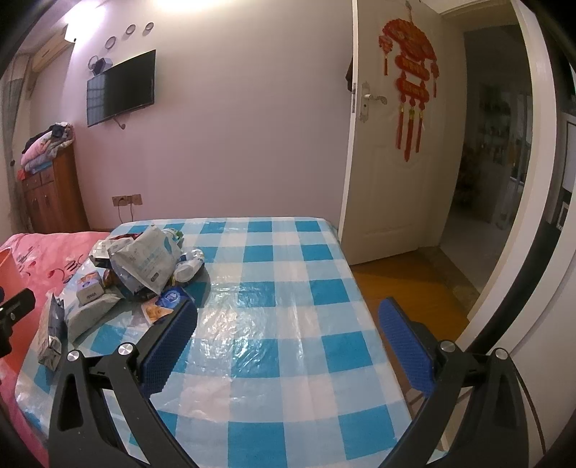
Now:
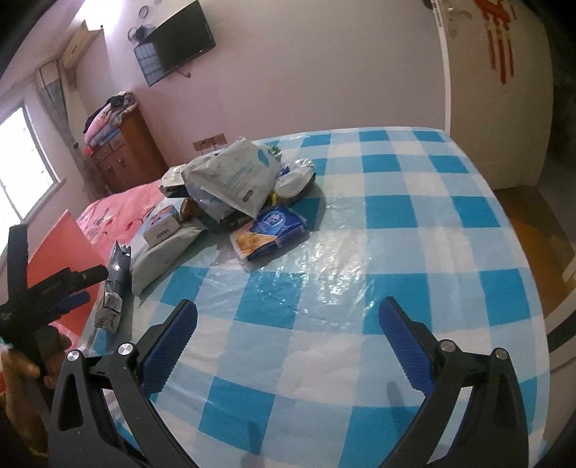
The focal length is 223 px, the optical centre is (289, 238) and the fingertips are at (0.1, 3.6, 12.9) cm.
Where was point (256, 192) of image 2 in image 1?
[161, 275]
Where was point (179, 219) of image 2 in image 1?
[103, 285]
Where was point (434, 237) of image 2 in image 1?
[287, 314]
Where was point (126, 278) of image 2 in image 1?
[62, 327]
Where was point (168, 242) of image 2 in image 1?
[95, 303]
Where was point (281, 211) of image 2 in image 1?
[178, 291]
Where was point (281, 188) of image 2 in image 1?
[179, 273]
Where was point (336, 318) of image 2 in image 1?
[213, 367]
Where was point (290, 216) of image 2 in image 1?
[184, 295]
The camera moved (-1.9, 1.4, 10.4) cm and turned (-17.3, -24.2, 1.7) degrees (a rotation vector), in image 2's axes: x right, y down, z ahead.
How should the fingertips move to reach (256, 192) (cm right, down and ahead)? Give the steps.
Match in image 1: (161, 275)
Lens distortion: too large to triangulate
Estimated depth ≈ 26.3 cm
Right of the camera ≈ -4.0 cm
Down from the camera ≈ -5.6 cm
Offset = (right, down, depth) - fingertips = (-4.0, -5.6, 26.3) - (0.1, 3.6, 12.9) = (-4.1, -9.2, 13.4) cm
Would closing now pinch that exact spot? no
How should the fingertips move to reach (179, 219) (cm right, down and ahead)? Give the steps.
Match in image 1: (103, 285)
Lens distortion: too large to triangulate
Estimated depth ≈ 29.3 cm
Right of the camera ≈ -15.9 cm
Down from the camera ≈ -2.8 cm
Offset = (right, down, depth) - fingertips = (-15.9, -2.8, 29.3) - (0.1, 3.6, 12.9) = (-16.0, -6.4, 16.4) cm
Would closing now pinch that exact spot? no
